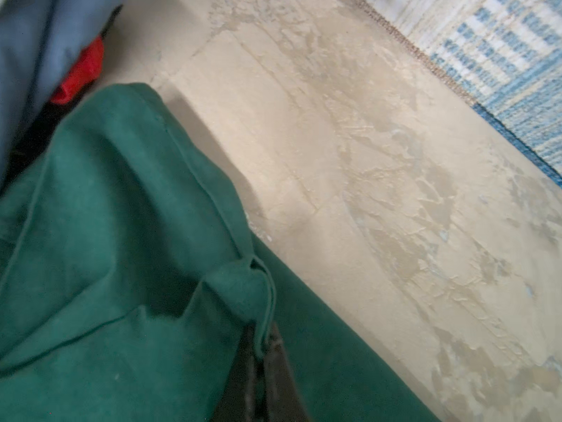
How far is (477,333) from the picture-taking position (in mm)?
176

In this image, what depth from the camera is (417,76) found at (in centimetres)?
23.1

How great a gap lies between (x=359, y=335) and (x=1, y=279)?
0.180 meters

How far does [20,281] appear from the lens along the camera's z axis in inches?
3.23

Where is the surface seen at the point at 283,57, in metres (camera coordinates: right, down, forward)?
(0.001, -0.116, 0.192)

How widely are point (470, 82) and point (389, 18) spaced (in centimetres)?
9.9

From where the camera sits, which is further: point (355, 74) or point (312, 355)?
point (355, 74)

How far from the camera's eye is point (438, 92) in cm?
23.4

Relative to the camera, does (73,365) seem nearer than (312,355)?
Yes

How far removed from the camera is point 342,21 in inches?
8.79

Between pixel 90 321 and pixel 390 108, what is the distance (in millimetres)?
241

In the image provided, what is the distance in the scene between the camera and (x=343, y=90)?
0.201 metres

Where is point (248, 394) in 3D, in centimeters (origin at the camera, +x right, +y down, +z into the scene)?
(-0.9, 4.5, 6.2)

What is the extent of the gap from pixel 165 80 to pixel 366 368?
0.684ft

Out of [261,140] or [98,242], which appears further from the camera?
[261,140]

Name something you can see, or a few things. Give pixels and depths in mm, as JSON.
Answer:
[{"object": "dark green t-shirt", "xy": [108, 256], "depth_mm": 90}]

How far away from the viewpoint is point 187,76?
0.163 meters

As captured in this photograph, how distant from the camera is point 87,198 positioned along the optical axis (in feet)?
0.301
